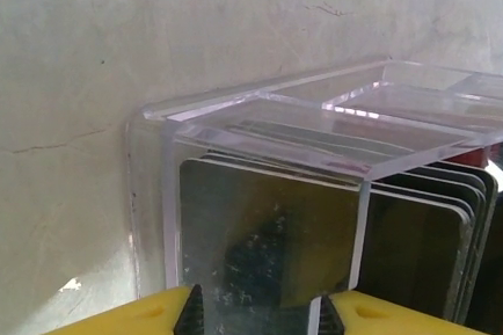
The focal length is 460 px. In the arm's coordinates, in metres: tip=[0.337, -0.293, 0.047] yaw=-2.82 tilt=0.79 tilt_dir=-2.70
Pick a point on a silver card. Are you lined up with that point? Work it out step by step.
Silver card: pixel (262, 231)
Going straight down, the gripper lands at: (259, 311)
Gap right in the image ≈ 0.002 m
Gap up in the image ≈ 0.017 m
Image right, in the arm's axes = (cos(yaw), sin(yaw)) = (cos(-2.82), sin(-2.82)) = (-0.949, -0.316)
Image up, in the arm's axes = (-sin(yaw), cos(yaw)) = (0.316, -0.949)
Move = gap right × image right + gap up × image up = 0.002 × (-0.949, -0.316) + 0.017 × (0.316, -0.949) = (0.003, -0.017) m
Goal = tip + move = (0.337, -0.293) + (0.003, -0.017) = (0.340, -0.310) m
Length of the move = √(0.003² + (-0.017)²) = 0.017 m
Lined up (within 0.02 m)? 0.017 < 0.02, so yes
